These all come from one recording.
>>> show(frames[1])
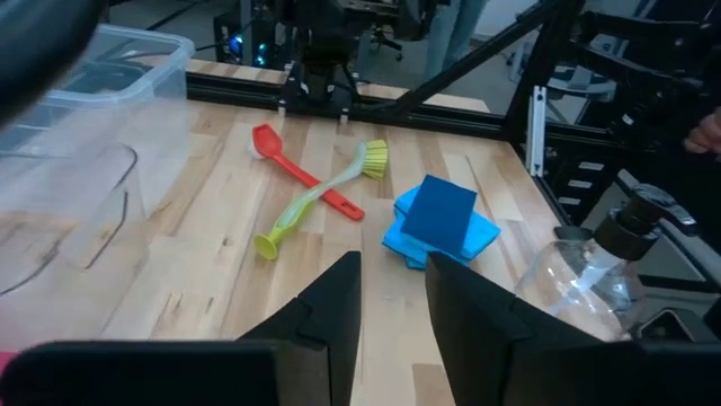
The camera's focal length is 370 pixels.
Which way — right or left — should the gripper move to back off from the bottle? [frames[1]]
left
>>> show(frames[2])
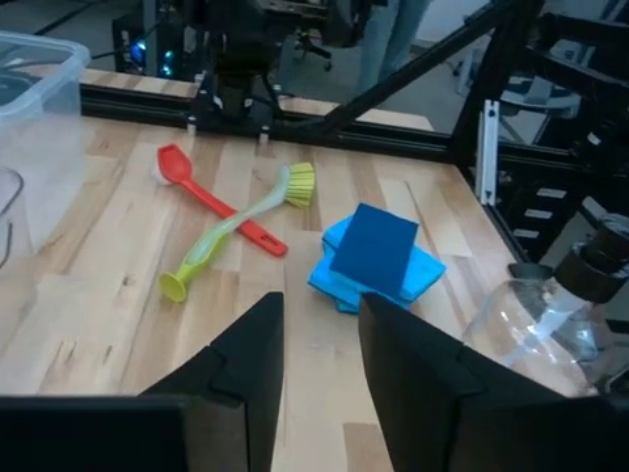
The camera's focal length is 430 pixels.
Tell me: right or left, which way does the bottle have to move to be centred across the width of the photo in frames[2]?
left
